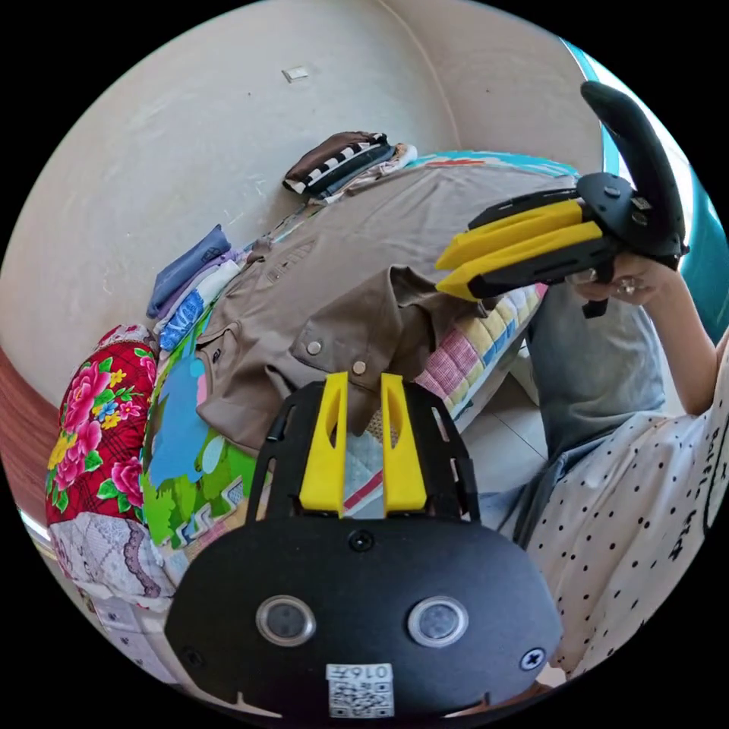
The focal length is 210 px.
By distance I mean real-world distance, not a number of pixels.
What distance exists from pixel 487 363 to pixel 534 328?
21.8 cm

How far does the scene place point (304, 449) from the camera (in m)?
0.08

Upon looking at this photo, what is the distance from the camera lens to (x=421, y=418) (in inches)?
3.51

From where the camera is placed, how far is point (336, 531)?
47 mm

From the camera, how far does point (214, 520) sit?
0.607ft

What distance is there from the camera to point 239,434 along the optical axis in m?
0.22

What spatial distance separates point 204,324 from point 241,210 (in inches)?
23.58

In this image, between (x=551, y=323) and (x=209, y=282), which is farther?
(x=209, y=282)

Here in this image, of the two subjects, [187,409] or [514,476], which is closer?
[187,409]

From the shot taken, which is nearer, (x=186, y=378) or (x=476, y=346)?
(x=476, y=346)

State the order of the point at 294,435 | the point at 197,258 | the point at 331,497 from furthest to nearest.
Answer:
the point at 197,258 → the point at 294,435 → the point at 331,497

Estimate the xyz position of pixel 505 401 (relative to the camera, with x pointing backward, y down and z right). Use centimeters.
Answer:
(-61.6, 9.9, 45.9)

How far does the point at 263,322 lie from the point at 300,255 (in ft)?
0.65

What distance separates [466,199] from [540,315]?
249 millimetres

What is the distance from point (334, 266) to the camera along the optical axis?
0.32 m

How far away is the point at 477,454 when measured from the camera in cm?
57.7

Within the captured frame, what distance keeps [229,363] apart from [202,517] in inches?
9.25

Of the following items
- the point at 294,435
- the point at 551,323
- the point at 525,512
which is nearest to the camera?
the point at 294,435

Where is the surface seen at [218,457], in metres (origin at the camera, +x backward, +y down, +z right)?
(-0.222, 0.110, -0.190)

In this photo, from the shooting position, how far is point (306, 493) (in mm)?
62

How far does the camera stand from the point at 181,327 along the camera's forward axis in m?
0.51

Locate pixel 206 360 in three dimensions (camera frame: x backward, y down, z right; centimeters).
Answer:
(-35.4, -2.2, -31.6)

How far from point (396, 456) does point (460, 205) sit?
0.40 meters
